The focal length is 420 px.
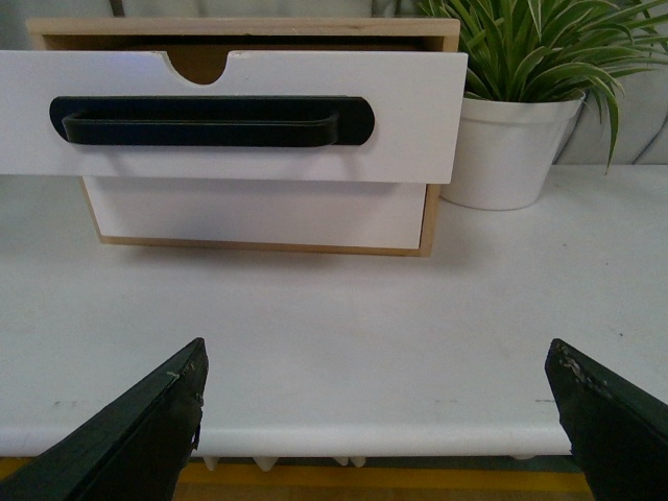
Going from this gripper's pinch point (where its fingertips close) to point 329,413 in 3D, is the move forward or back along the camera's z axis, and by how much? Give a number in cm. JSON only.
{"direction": "forward", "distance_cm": 16.3}

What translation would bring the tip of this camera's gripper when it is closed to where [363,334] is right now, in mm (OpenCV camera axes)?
(15, 40, 227)

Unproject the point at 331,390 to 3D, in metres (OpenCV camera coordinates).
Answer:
(-0.002, 0.091, 0.279)

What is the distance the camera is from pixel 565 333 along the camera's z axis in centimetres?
32.5

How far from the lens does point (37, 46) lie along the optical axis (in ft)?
1.11

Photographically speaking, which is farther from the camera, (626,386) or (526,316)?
(526,316)

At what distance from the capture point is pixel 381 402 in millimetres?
270

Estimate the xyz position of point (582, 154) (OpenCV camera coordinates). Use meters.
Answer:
(0.392, -0.159, 0.650)

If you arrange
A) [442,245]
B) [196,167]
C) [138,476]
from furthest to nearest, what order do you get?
[442,245] → [196,167] → [138,476]

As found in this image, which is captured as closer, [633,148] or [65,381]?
[65,381]

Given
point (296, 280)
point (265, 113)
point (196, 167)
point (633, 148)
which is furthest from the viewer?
point (633, 148)

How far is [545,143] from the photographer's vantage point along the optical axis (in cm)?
47.0

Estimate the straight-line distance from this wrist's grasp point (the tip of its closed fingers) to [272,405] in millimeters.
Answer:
191

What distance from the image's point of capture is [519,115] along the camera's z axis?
0.44 metres

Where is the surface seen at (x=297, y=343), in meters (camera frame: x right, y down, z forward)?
(-0.028, 0.068, 0.318)

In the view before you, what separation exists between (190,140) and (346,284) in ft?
0.63

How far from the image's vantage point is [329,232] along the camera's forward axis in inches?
16.62

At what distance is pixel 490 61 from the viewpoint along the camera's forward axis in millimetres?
481

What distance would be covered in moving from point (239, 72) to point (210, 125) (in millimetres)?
39

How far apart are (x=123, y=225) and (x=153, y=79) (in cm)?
21.5

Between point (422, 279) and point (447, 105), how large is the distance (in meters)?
0.18

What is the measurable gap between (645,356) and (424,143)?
22.8 cm

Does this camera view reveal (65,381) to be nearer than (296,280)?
Yes

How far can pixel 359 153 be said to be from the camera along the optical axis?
0.902ft

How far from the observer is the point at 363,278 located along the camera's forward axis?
0.40 meters

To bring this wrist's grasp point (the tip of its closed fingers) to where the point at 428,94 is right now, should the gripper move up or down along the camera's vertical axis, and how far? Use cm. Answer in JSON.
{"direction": "up", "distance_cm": 12.1}

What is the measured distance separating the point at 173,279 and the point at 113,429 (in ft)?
1.14
